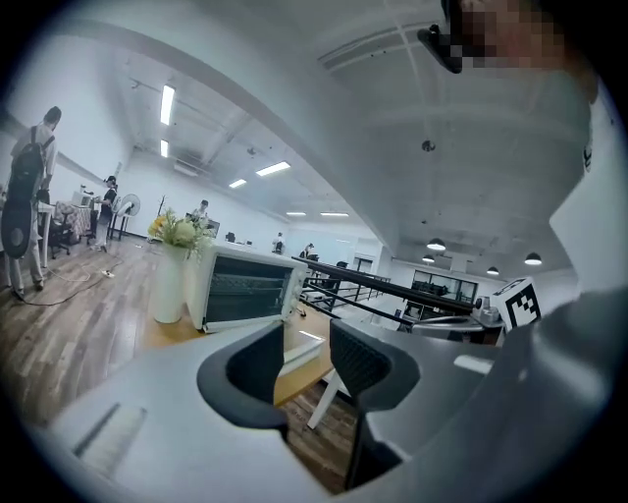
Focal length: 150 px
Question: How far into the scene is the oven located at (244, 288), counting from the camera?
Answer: 47.3 cm

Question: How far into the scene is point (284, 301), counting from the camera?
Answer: 60.6 cm

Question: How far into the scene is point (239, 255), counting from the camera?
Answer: 41.3 cm

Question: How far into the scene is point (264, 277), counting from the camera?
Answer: 52.9 cm

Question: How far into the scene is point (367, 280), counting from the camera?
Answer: 109.7 cm

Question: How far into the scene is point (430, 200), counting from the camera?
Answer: 316.5 cm

